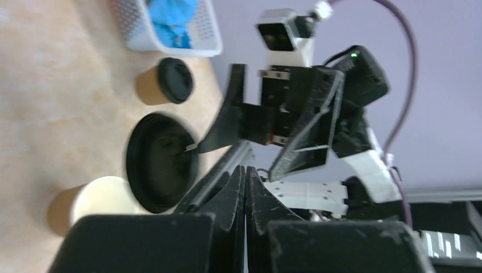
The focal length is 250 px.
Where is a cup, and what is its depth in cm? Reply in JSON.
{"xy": [165, 83], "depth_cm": 44.0}
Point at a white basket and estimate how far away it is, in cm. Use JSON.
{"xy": [131, 12], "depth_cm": 44.5}
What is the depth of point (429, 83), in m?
0.66
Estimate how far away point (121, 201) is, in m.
0.33
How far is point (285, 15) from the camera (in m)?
0.26
